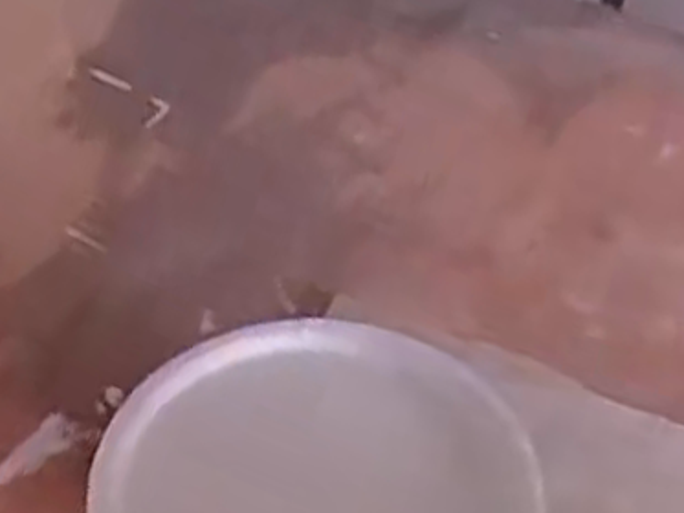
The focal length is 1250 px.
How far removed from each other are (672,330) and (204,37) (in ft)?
1.220

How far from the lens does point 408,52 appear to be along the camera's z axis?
2.712 ft

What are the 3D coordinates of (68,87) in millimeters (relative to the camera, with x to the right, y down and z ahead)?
(-173, -107, 776)

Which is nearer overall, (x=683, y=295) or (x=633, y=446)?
(x=633, y=446)

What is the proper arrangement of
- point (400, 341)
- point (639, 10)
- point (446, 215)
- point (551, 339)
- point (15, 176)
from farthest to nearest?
point (639, 10) → point (15, 176) → point (446, 215) → point (551, 339) → point (400, 341)

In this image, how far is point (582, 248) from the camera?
0.676 meters

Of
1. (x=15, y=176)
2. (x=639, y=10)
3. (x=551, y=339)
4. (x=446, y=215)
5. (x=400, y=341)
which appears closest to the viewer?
(x=400, y=341)

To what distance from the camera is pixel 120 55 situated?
800 millimetres

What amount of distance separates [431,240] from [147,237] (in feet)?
0.512

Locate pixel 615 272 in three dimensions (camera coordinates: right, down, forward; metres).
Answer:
(0.143, 0.008, 0.666)

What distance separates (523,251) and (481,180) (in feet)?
0.196

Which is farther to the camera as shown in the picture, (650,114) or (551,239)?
(650,114)

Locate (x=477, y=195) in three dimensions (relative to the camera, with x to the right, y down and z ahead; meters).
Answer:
(0.076, -0.035, 0.709)

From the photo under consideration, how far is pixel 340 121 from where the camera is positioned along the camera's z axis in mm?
743

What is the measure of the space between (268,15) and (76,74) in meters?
0.147

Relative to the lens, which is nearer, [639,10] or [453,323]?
[453,323]

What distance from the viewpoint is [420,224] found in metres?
0.695

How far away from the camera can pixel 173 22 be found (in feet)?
2.742

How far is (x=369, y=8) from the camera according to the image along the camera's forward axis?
2.843 ft

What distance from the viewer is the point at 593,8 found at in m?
0.866

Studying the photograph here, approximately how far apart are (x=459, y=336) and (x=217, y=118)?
0.208 meters

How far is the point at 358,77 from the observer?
786 millimetres

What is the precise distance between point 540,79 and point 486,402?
308mm
